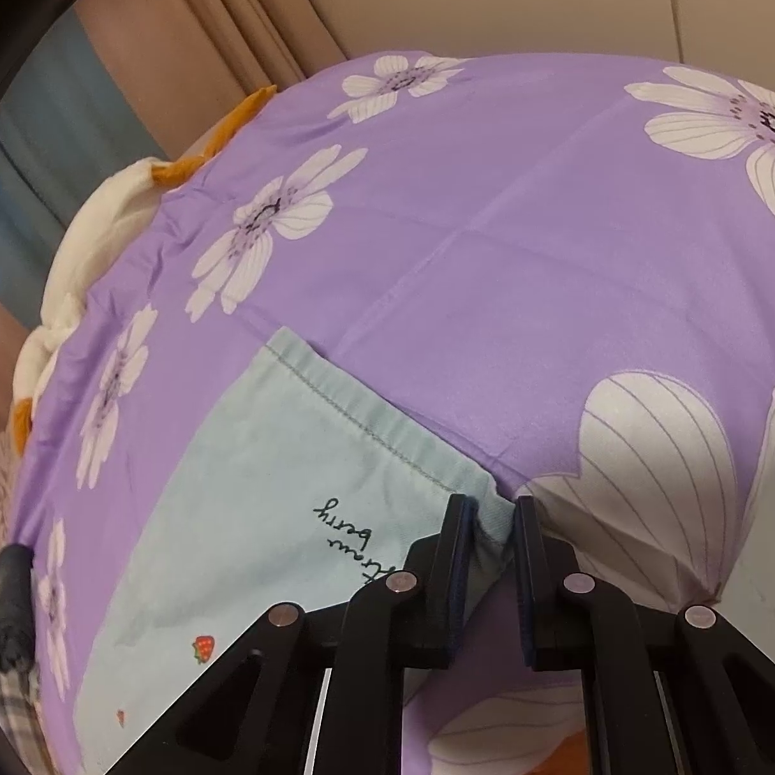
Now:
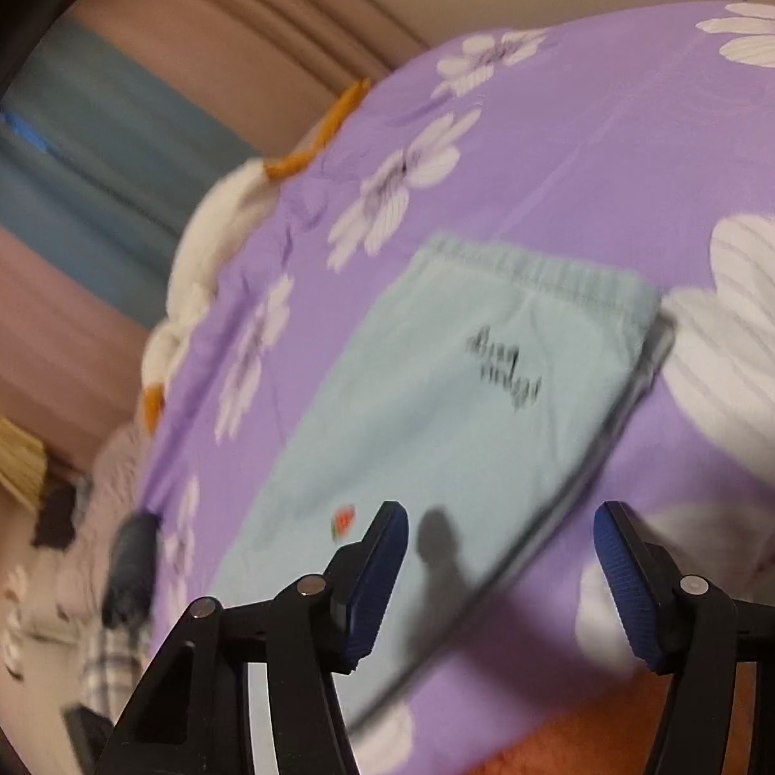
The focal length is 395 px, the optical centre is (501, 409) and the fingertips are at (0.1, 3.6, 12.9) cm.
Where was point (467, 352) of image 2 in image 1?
[316, 516]
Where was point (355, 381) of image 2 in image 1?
[194, 502]
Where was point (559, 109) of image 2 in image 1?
[447, 171]
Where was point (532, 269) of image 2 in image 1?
[385, 430]
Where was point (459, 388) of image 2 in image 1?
[309, 552]
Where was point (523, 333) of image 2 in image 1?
[376, 511]
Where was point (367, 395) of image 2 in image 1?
[206, 526]
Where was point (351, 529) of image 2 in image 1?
[212, 660]
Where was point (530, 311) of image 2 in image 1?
[383, 485]
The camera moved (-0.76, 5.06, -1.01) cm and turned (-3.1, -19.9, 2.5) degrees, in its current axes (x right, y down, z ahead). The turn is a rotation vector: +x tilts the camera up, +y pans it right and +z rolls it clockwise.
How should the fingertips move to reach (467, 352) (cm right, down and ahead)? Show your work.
Match in image 1: (316, 516)
Lens distortion: too large to triangulate
Depth by eye ≈ 14.6 cm
Right of the camera = (x − centre x) × depth ÷ focal length = (467 − 501) × 14.6 ÷ 395 = -1.3 cm
Down from the camera = (y − centre y) × depth ÷ focal length = (352 − 409) × 14.6 ÷ 395 = -2.1 cm
From the fingertips = (right, down, depth) − fingertips = (-1.3, -2.1, 14.6) − (0.1, 3.6, 12.9) = (-1.4, -5.7, 1.7) cm
If I closed now, would that point be between the fingertips? no
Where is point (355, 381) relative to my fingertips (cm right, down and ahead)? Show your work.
Match in image 1: (194, 502)
Lens distortion: too large to triangulate
Depth by eye ≈ 18.4 cm
Right of the camera ≈ -7.2 cm
Down from the camera ≈ -1.3 cm
From the fingertips = (right, down, depth) − fingertips = (-7.2, -1.3, 18.4) − (0.1, 3.6, 12.9) = (-7.3, -4.9, 5.5) cm
If I closed now, would that point be between the fingertips? no
